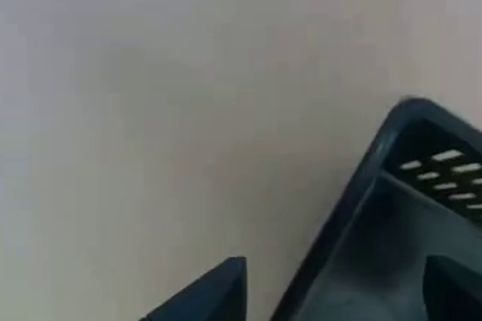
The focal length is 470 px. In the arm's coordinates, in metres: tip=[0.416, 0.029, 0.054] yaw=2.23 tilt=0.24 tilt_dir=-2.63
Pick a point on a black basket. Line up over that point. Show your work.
Black basket: at (446, 196)
Spot straight below the gripper: (329, 235)
Offset right in the image ≈ 0.042 m
Offset up in the image ≈ 0.014 m
Image right, in the arm's axes = (cos(yaw), sin(yaw)) = (cos(2.23), sin(2.23)) = (-0.612, 0.790)
Image up, in the arm's axes = (-sin(yaw), cos(yaw)) = (-0.790, -0.612)
Move = offset right · image right + offset up · image up = 0.042 · (-0.612, 0.790) + 0.014 · (-0.790, -0.612) = (-0.037, 0.025) m
Goal = tip + move = (0.416, 0.029) + (-0.037, 0.025) = (0.379, 0.054) m
Distance to move = √((-0.037)² + 0.025²) = 0.045 m
Lined up before moving (within 0.02 m)? 0.045 ≥ 0.02, so no
